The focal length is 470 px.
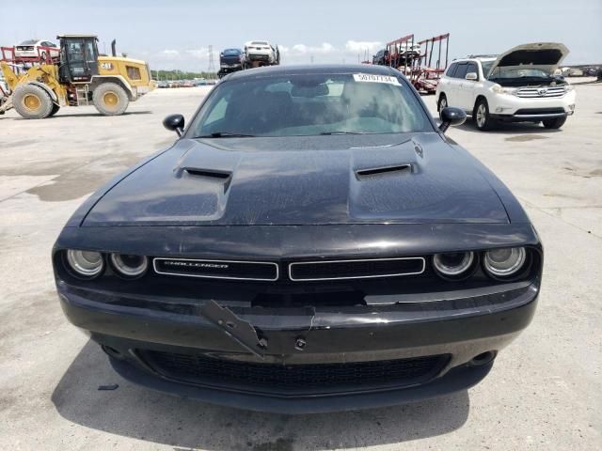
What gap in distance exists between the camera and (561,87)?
10.2 m

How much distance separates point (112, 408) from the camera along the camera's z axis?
84.6 inches

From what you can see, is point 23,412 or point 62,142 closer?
point 23,412

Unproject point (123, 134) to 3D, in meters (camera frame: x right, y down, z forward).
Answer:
(-4.65, -2.38, 12.39)

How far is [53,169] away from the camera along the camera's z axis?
8141 millimetres

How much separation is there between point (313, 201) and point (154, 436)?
119 cm

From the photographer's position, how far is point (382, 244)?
5.27ft

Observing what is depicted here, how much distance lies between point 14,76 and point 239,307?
774 inches

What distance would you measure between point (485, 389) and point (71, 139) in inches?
479

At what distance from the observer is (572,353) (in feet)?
8.07

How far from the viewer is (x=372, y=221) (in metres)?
1.67

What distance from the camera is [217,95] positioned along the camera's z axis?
11.2 feet

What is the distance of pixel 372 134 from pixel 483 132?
9.14m

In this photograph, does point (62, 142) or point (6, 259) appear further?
point (62, 142)

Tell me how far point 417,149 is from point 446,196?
676 mm

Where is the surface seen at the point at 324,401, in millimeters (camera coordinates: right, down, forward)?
(86, 656, 1757)

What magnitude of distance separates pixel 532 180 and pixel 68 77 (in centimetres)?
1613

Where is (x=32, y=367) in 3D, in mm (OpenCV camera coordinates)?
(-1418, 753, 2494)

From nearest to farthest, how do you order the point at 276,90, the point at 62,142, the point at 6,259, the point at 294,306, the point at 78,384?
the point at 294,306 < the point at 78,384 < the point at 276,90 < the point at 6,259 < the point at 62,142

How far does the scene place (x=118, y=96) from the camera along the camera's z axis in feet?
56.7

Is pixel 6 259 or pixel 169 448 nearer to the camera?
pixel 169 448

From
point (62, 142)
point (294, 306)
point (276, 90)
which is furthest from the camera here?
point (62, 142)

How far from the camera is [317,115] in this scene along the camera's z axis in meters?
3.05
